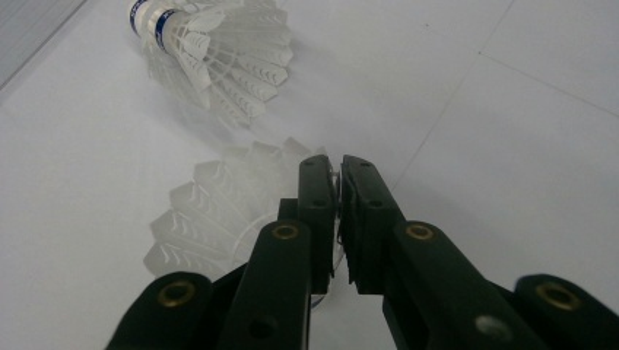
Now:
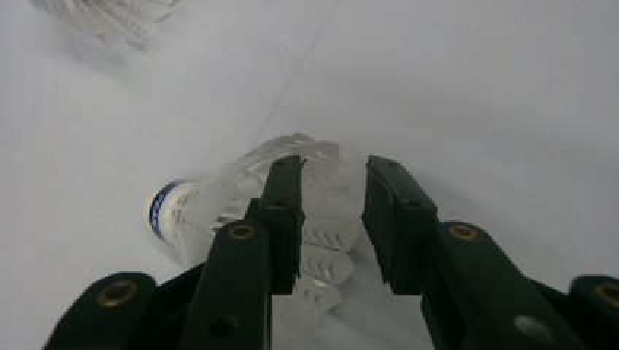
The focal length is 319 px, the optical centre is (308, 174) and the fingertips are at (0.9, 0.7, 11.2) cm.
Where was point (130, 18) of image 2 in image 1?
[238, 93]
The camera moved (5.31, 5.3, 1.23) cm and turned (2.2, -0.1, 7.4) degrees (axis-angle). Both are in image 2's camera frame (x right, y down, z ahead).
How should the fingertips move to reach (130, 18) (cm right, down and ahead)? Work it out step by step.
In image 1: (238, 93)
Lens distortion: small
Corrected for the turn = (238, 93) rotated by (-2.2, 0.1, -7.4) degrees = (230, 115)
Parallax in x = 230 - 130 = 100 px
Pixels from centre = 230 - 308 = -78 px
Depth = (focal length · move right - pixels from centre · move ahead) / parallax = (319 · 5.31 - (-78) · 1.23) / 100 = (1693.89 - (-95.94)) / 100 = 1789.83 / 100 = 17.9 cm
Right of the camera ≈ -10.1 cm
Down from the camera ≈ -8.9 cm
From the fingertips = (right, down, depth) - fingertips = (-10.1, -8.9, 17.9) - (0.9, 0.7, 11.2) = (-11.0, -9.6, 6.7) cm
Is that point where the fingertips would close? no
